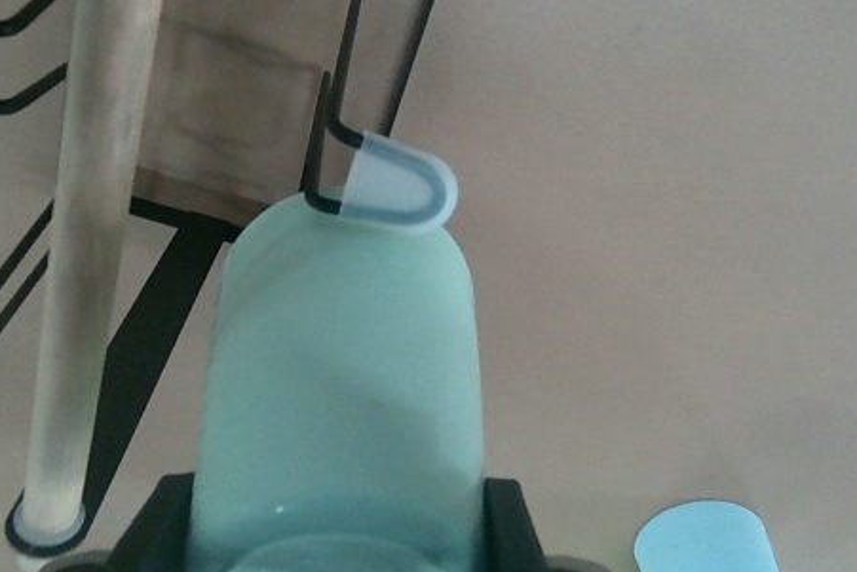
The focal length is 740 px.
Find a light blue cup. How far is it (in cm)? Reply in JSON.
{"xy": [337, 504], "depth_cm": 12.0}
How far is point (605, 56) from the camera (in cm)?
29.2
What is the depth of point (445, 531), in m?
0.125
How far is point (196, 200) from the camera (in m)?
0.330
